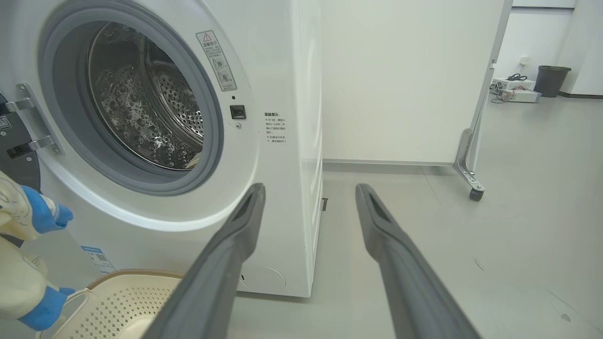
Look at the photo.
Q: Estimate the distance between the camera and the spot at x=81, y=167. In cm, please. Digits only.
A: 43.7
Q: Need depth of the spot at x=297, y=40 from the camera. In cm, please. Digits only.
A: 28.2
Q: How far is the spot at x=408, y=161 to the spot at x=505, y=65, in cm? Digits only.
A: 294.9
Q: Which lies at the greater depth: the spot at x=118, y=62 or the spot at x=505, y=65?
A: spot at x=505, y=65
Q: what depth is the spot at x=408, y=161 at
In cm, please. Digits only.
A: 100.4
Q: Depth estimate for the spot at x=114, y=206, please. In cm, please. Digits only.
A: 47.2
